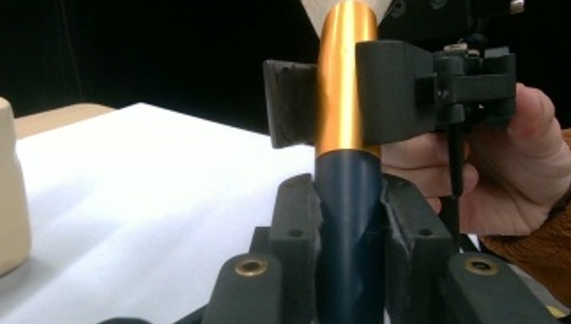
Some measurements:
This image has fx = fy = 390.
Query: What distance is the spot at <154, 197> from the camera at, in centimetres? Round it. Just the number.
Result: 37
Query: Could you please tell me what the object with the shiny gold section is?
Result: A brush
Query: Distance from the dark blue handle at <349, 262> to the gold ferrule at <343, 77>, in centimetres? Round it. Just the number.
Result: 4
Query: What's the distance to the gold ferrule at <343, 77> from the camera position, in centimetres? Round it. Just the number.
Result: 9
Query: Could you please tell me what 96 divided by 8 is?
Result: 96 divided by 8 is 12.
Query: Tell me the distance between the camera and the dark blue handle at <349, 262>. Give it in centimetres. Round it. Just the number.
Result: 8
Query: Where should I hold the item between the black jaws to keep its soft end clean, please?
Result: By its dark blue handle
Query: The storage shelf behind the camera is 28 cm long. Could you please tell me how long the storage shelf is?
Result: The storage shelf is 28 cm long.
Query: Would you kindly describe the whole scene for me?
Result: A brush with a gold ferrule and a dark blue handle stands upright between black gripper jaws. A person's hand is at the right, near a second pair of dark jaws around the gold part. There is a white surface behind them, a pale object at the left edge and a dark background.
